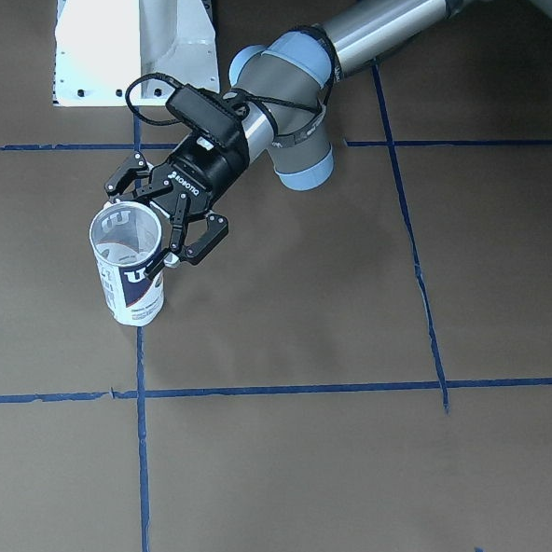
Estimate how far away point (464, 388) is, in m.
0.856
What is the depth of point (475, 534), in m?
0.778
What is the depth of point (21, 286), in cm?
88.9
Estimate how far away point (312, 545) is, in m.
0.768
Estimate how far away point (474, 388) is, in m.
0.855
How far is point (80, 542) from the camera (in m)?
0.757
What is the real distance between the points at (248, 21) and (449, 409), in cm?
73.0
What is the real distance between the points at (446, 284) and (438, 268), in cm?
2.7
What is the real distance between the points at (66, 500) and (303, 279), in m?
0.439
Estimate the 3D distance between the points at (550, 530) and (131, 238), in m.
0.620
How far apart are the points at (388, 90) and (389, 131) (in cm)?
8.7
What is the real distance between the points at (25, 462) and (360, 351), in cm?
46.1
